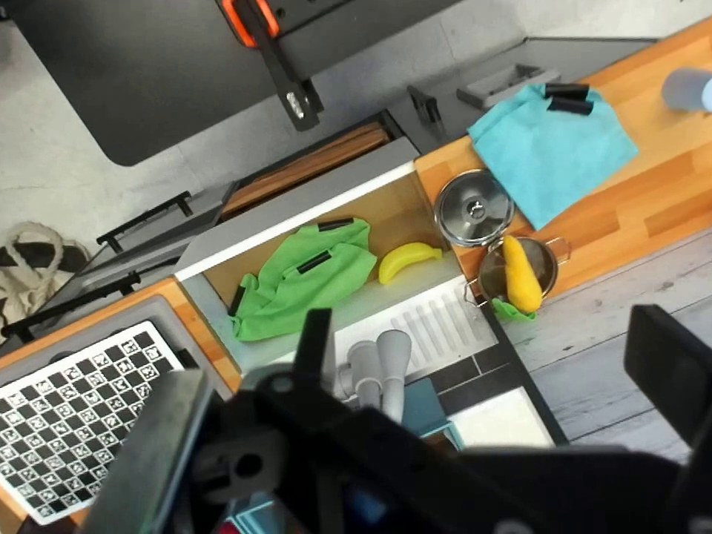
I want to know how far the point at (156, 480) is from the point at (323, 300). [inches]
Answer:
About 26.4 inches
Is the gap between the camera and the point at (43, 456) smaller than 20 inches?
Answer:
No
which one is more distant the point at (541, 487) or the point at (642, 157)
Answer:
The point at (642, 157)
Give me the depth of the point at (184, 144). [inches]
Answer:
About 46.8 inches
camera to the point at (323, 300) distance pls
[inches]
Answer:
About 29.9 inches
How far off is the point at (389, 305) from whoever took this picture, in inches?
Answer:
About 28.6 inches
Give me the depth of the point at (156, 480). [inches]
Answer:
About 3.5 inches
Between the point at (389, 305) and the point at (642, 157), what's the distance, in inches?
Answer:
About 14.0 inches
